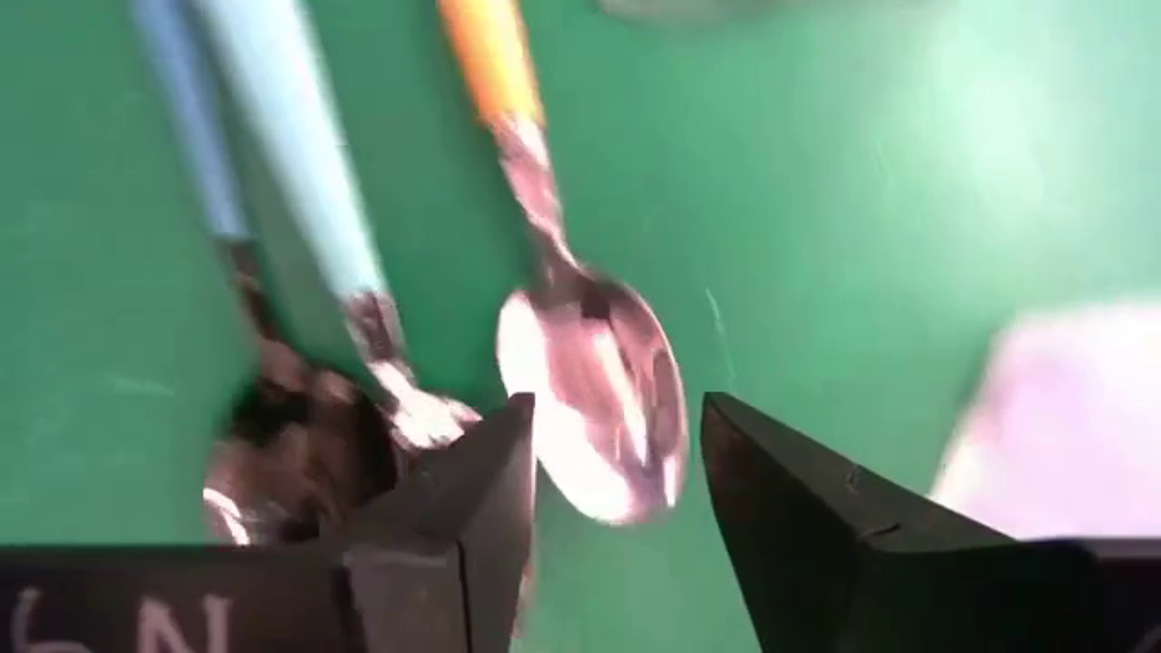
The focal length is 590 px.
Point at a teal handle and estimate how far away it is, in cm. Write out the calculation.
Pixel: (260, 28)
Endpoints: (266, 157), (337, 125)
Size in the image = √((337 − 266)² + (157 − 125)²) = 78 px
Physical size ≈ 1.7 cm
Depth = focal length × physical size / size in the image = 590 × 1.7 / 78 = 12.9 cm
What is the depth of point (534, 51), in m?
0.15
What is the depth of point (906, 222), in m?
0.17
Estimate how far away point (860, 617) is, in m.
0.06
